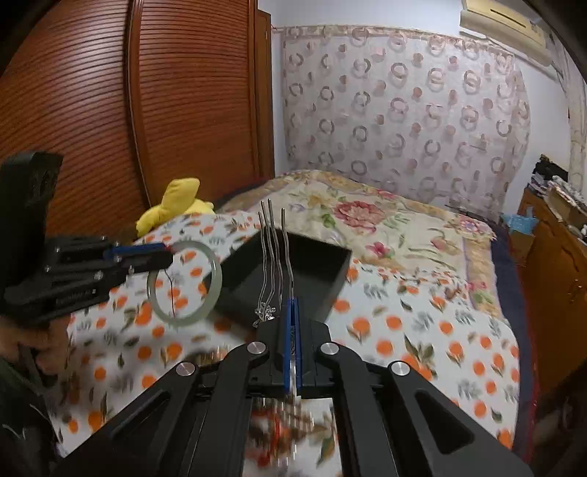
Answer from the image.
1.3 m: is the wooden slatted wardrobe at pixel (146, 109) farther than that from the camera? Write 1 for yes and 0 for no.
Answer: 0
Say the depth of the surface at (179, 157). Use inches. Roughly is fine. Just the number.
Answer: 33
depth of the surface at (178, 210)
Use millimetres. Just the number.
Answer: 619
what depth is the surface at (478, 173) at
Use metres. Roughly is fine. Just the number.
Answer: 1.33
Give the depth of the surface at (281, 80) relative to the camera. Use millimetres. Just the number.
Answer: 1802
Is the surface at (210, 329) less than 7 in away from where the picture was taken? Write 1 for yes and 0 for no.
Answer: 0
